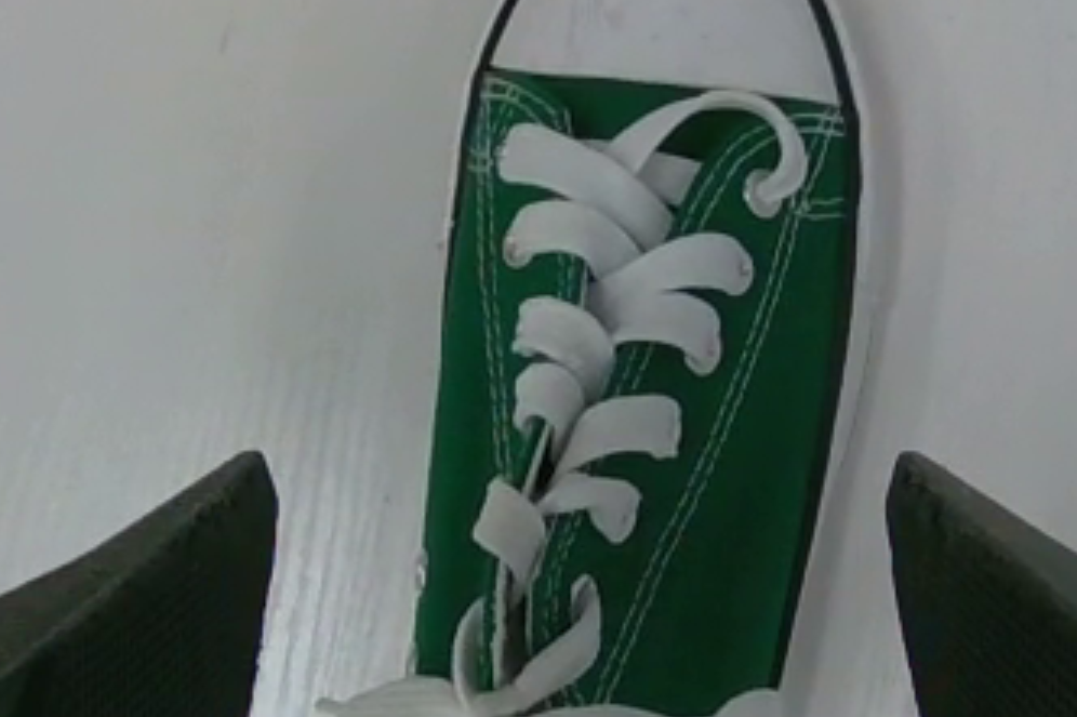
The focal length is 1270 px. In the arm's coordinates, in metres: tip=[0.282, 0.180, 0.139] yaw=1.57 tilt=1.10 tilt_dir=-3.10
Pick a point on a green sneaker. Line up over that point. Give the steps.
Green sneaker: at (650, 264)
Spot straight below the gripper: (610, 520)
Error right in the image ≈ 0.007 m
Error up in the image ≈ 0.046 m
Image right, in the arm's axes = (cos(yaw), sin(yaw)) = (cos(1.57), sin(1.57)) = (0.001, 1.000)
Image up, in the arm's axes = (-sin(yaw), cos(yaw)) = (-1.000, 0.001)
Move = error right * image right + error up * image up = 0.007 * (0.001, 1.000) + 0.046 * (-1.000, 0.001) = (-0.046, 0.007) m
New position = tip + move = (0.282, 0.180) + (-0.046, 0.007) = (0.236, 0.187) m
Distance to move = sqrt((-0.046)^2 + 0.007^2) = 0.047 m
Already lined up (within 0.02 m)? 0.047 >= 0.02, so no
